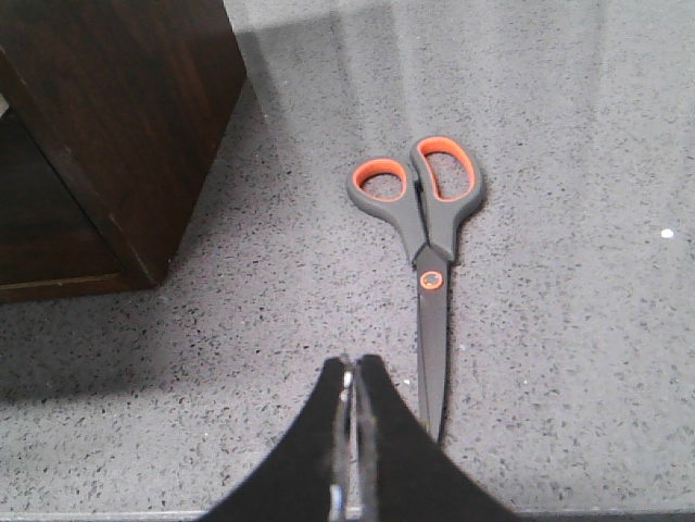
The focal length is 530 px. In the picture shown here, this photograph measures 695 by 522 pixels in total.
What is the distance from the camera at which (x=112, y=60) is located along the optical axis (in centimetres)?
27.0

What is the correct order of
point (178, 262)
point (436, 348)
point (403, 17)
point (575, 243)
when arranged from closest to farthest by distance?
1. point (436, 348)
2. point (575, 243)
3. point (178, 262)
4. point (403, 17)

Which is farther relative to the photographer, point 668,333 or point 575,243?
point 575,243

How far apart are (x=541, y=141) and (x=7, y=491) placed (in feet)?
1.08

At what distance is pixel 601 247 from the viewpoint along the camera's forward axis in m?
0.26

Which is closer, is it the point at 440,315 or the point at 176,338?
the point at 440,315

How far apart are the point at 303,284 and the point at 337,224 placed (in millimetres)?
47

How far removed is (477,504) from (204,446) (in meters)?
0.19

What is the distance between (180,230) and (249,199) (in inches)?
1.84

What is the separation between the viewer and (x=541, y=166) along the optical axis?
311 mm

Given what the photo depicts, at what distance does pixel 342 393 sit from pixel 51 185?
0.686 feet

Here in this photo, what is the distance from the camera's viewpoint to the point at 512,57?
40.7cm

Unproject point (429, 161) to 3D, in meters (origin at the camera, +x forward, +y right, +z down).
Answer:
(0.335, 0.049, -0.056)

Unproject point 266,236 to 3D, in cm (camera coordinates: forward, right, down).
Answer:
(31.4, -5.0, -0.8)

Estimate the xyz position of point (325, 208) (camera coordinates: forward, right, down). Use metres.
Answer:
(0.322, -0.016, -0.025)

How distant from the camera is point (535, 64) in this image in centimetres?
39.3

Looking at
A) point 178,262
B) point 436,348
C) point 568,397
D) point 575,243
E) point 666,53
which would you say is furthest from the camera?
point 666,53

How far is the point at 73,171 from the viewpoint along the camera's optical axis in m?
0.24

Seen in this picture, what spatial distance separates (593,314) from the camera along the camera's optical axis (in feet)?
0.77

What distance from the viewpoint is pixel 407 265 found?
0.906ft

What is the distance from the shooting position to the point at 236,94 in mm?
440

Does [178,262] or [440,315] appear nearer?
[440,315]

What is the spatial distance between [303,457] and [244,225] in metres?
0.26
